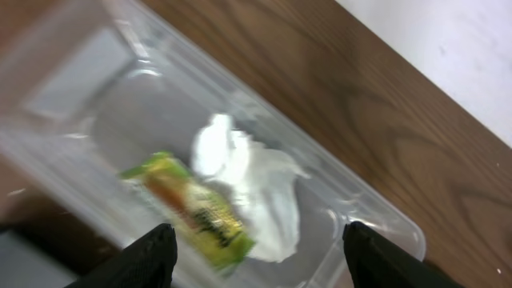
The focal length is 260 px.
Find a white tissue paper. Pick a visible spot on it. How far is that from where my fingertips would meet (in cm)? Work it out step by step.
Where the fingertips would meet: at (255, 236), depth ≈ 9.5 cm
White tissue paper: at (234, 161), depth ≈ 25.0 cm
Forward = object depth - fingertip depth = 25.0 - 9.5 = 15.5 cm
Right of the fingertips ≈ -2.2 cm
Down from the fingertips ≈ -1.8 cm
Straight-line distance = sqrt(forward^2 + right^2 + down^2) = sqrt(15.5^2 + (-2.2)^2 + (-1.8)^2) = 15.8 cm
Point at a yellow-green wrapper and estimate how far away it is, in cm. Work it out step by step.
Pixel: (198, 212)
Edges: (144, 163), (243, 256)
Size in pixels = sqrt((243 - 144)^2 + (256 - 163)^2) = 136 px
Real size ≈ 13.0 cm
Depth = focal length * real size / size in pixels = 260 * 13.0 / 136 = 24.9 cm
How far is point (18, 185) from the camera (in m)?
0.25
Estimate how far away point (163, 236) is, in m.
0.09
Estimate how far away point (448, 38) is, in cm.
28.7
